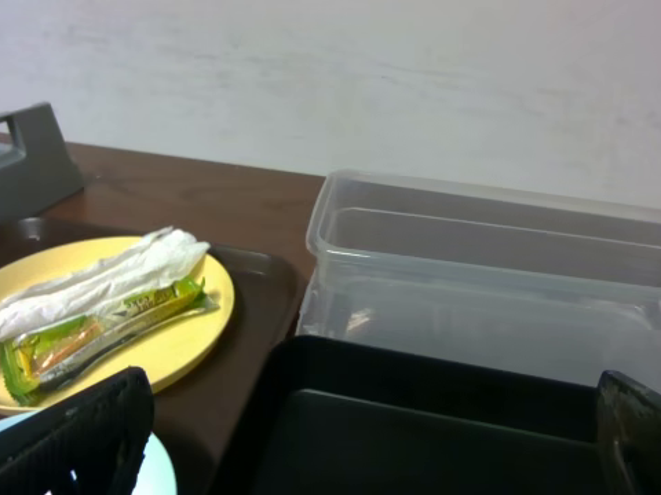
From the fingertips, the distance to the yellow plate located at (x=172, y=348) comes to 260 mm.
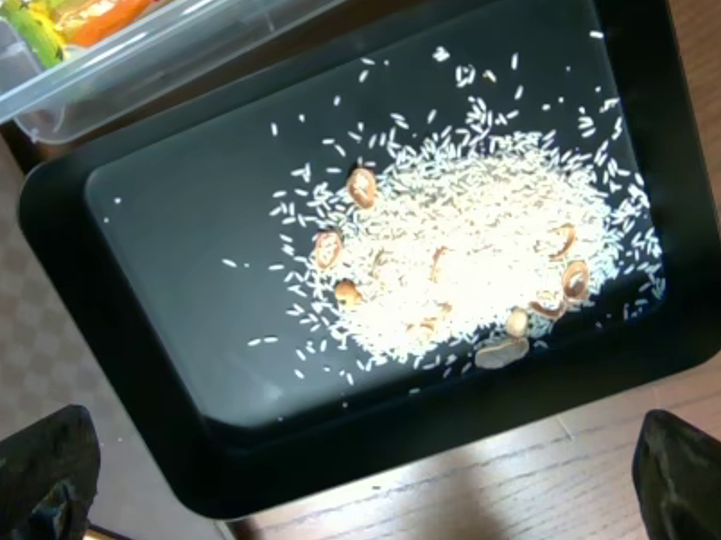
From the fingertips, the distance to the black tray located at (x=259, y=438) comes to 236 mm.
